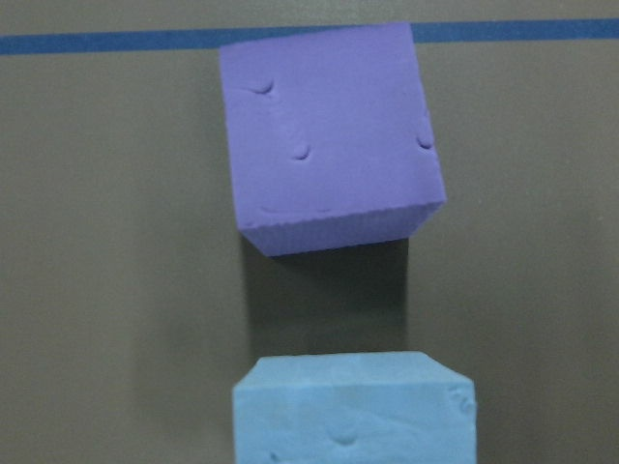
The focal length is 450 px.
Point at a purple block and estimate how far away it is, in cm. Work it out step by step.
Location: (334, 159)
Edge pixels: (229, 152), (430, 125)
Size in pixels = √((430 - 229)² + (152 - 125)²) = 203 px
True size ≈ 6.1 cm
Depth = focal length × true size / size in pixels = 450 × 6.1 / 203 = 13.5 cm
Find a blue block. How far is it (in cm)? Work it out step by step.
Location: (360, 408)
Edge pixels: (234, 407), (475, 407)
Size in pixels = 475 - 234 = 241 px
True size ≈ 6.1 cm
Depth = focal length × true size / size in pixels = 450 × 6.1 / 241 = 11.4 cm
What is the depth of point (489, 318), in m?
0.182
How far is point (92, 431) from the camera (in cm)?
17.9
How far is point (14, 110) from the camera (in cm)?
20.5
